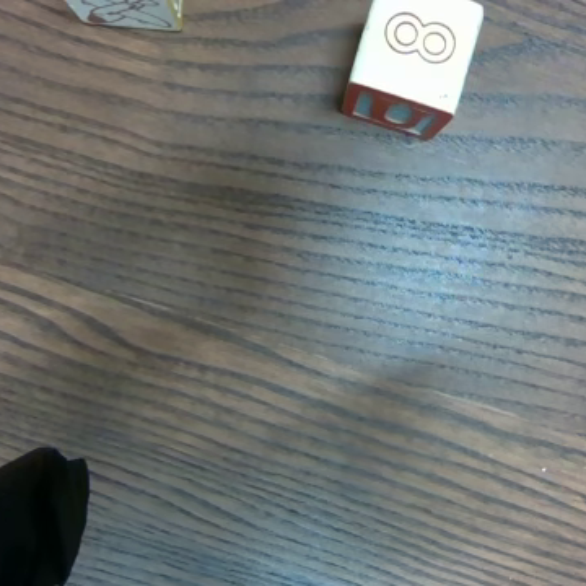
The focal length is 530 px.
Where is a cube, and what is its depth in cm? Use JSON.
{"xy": [419, 38], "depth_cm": 13.9}
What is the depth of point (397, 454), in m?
0.17
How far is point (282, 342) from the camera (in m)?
0.17
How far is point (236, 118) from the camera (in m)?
0.17
